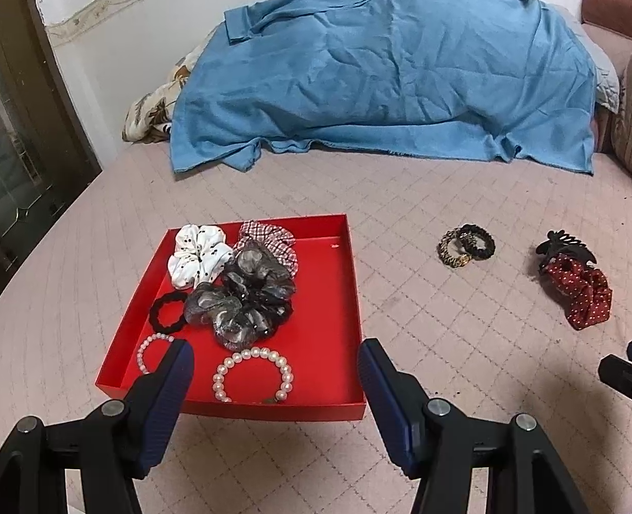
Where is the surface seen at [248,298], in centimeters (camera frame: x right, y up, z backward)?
(-6.1, -3.8, -28.0)

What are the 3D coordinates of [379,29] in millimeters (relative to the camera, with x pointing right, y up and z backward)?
(146, 465, -519)

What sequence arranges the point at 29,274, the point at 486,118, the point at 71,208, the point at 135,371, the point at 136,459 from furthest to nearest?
the point at 71,208, the point at 486,118, the point at 29,274, the point at 135,371, the point at 136,459

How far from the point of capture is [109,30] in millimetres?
698

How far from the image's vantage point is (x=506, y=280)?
0.32 meters

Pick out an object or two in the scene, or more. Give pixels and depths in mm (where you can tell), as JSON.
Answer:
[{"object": "red tray", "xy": [333, 323], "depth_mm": 299}, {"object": "blue blanket", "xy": [383, 67], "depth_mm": 506}, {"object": "gold hair tie", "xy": [446, 255]}, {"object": "red dotted scrunchie", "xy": [581, 291]}]

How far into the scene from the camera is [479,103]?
1.636 ft

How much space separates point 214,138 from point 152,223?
0.24 m

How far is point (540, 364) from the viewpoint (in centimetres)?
23.4

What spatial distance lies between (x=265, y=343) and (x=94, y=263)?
33.2 cm

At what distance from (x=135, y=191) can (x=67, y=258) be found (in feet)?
0.67

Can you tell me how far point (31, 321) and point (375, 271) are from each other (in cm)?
50.4

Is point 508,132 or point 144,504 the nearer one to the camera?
point 144,504

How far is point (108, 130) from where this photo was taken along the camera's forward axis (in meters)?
0.99

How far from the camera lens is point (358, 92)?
535 millimetres

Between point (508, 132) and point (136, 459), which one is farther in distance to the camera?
point (508, 132)

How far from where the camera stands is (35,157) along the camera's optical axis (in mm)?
707

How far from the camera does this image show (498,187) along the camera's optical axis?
1.472 feet
